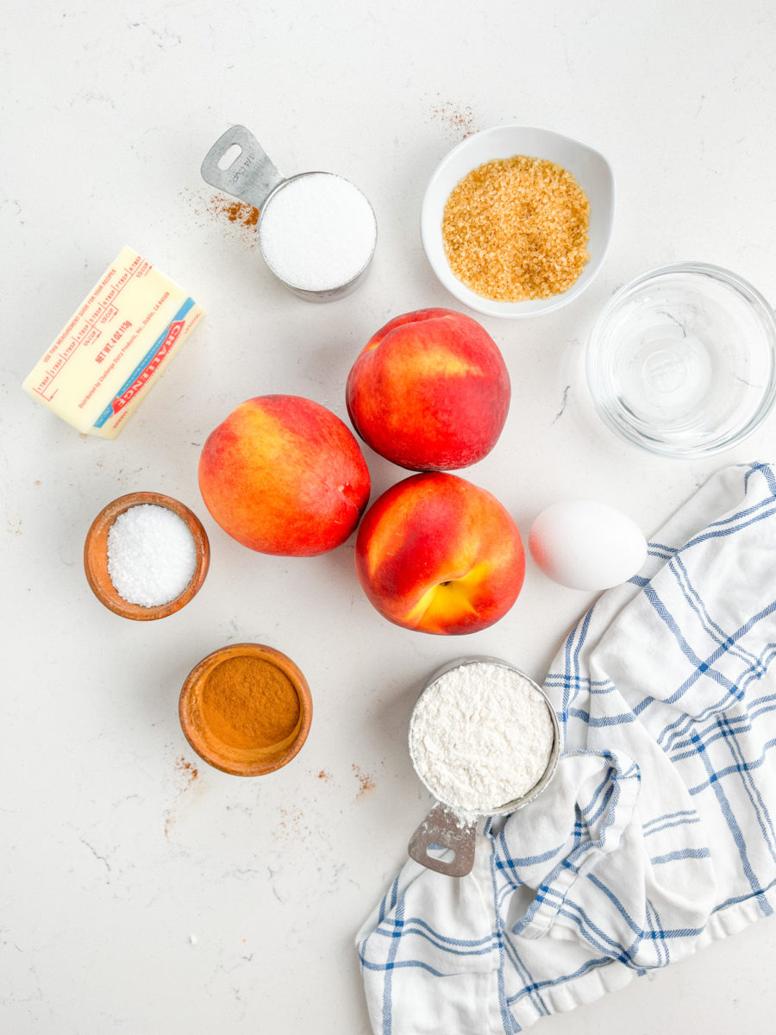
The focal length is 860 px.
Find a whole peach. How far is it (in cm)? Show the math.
Pixel: (284, 476)
Endpoints: (208, 436), (359, 516)
Apparent size = √((359 - 208)² + (516 - 436)²) = 171 px
Real size ≈ 6.9 cm
Depth = focal length × real size / apparent size = 860 × 6.9 / 171 = 34.7 cm
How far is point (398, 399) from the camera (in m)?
0.342
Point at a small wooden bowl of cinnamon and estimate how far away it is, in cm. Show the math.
Pixel: (245, 709)
Endpoints: (192, 668), (299, 750)
Apparent size = √((299 - 192)² + (750 - 668)²) = 135 px
Real size ≈ 6.4 cm
Depth = focal length × real size / apparent size = 860 × 6.4 / 135 = 40.8 cm
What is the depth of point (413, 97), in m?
0.426
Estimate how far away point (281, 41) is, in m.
0.423
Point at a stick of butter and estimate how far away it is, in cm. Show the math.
Pixel: (114, 347)
Endpoints: (62, 417), (165, 276)
Apparent size = √((165 - 62)² + (417 - 276)²) = 175 px
Real size ≈ 7.9 cm
Depth = focal length × real size / apparent size = 860 × 7.9 / 175 = 38.8 cm
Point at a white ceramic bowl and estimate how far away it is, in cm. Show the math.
Pixel: (511, 147)
Endpoints: (424, 248), (610, 167)
Apparent size = √((610 - 424)² + (248 - 167)²) = 203 px
Real size ≈ 9.8 cm
Depth = focal length × real size / apparent size = 860 × 9.8 / 203 = 41.5 cm
